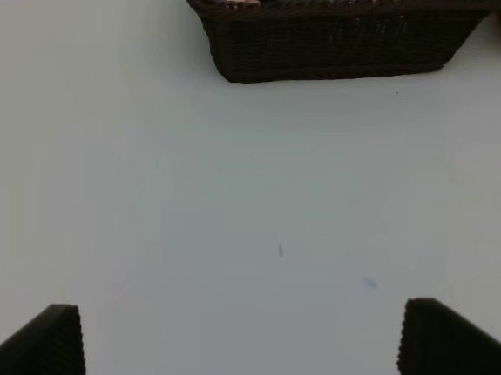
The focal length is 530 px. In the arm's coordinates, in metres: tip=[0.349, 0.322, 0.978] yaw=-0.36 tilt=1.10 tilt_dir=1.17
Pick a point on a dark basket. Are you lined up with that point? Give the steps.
Dark basket: pixel (407, 32)
Spot straight below the gripper: below the image
Offset right in the image ≈ 0.164 m
Offset up in the image ≈ 0.336 m
Image right, in the arm's axes = (cos(yaw), sin(yaw)) = (cos(-0.36), sin(-0.36)) = (0.936, -0.352)
Image up, in the arm's axes = (-sin(yaw), cos(yaw)) = (0.352, 0.936)
Move = offset right * image right + offset up * image up = 0.164 * (0.936, -0.352) + 0.336 * (0.352, 0.936) = (0.272, 0.257) m
New position = tip + move = (0.349, 0.322) + (0.272, 0.257) = (0.621, 0.579) m
Length of the move = sqrt(0.272^2 + 0.257^2) = 0.374 m
Lined up (within 0.02 m)? 0.374 >= 0.02, so no
